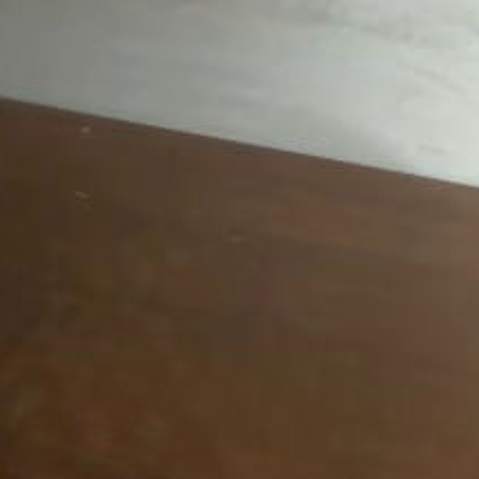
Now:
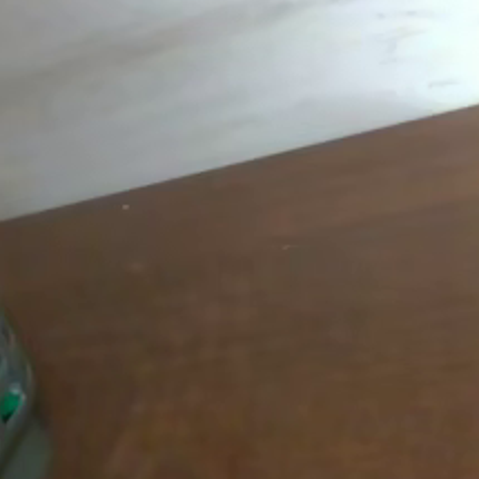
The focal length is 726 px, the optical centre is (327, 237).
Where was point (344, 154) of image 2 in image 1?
[316, 174]
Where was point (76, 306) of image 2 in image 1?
[5, 206]
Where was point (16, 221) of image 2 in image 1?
out of view
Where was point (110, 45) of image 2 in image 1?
out of view
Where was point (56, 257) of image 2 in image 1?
out of view
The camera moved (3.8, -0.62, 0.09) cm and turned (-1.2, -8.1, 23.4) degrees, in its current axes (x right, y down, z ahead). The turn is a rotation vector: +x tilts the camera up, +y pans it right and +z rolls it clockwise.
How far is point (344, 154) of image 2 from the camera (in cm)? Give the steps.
Match in image 1: (316, 174)
Lens distortion: small
With the camera's turn undone = (316, 174) rotated by (1.2, 8.1, -23.4) degrees = (389, 148)
Parallax in x = 389 - 344 = 45 px
Pixels from centre = 389 - 327 = 62 px
Depth = (focal length * move right - pixels from centre * move ahead) / parallax = (726 * 3.8 - 62 * 0.09) / 45 = (2758.8 - 5.58) / 45 = 2753.22 / 45 = 61.2 cm
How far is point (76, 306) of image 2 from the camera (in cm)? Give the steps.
Match in image 1: (5, 206)
Lens distortion: small
With the camera's turn undone = (5, 206) rotated by (1.2, 8.1, -23.4) degrees = (129, 297)
Parallax in x = 129 - 76 = 53 px
Pixels from centre = 129 - 327 = -198 px
Depth = (focal length * move right - pixels from centre * move ahead) / parallax = (726 * 3.8 - (-198) * 0.09) / 53 = (2758.8 - (-17.82)) / 53 = 2776.62 / 53 = 52.4 cm
